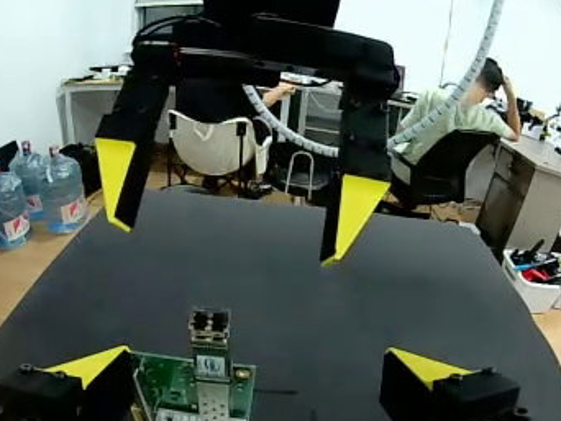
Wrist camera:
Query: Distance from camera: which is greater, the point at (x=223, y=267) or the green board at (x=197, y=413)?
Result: point at (x=223, y=267)
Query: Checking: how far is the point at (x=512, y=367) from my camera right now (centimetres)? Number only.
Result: 31.3
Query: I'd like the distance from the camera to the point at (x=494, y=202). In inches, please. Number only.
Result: 69.6
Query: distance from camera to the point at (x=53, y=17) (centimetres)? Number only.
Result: 185.2
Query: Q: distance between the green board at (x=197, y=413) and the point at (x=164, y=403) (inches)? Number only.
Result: 0.7
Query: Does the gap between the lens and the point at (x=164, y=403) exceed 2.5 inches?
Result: Yes
